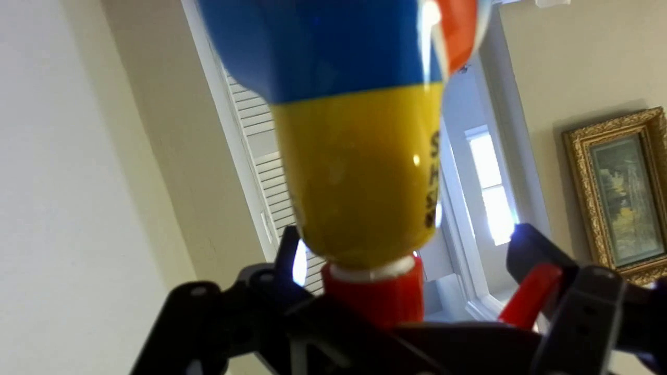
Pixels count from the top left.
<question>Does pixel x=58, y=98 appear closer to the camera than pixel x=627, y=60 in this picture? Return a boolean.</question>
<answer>true</answer>
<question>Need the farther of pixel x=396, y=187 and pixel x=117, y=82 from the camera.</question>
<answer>Pixel x=117, y=82, it's more distant.</answer>
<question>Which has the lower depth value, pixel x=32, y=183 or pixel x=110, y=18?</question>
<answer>The nearer one is pixel x=32, y=183.</answer>
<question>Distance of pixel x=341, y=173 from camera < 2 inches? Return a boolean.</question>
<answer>false</answer>
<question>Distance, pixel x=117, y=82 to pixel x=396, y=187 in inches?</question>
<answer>The distance is about 45.6 inches.</answer>
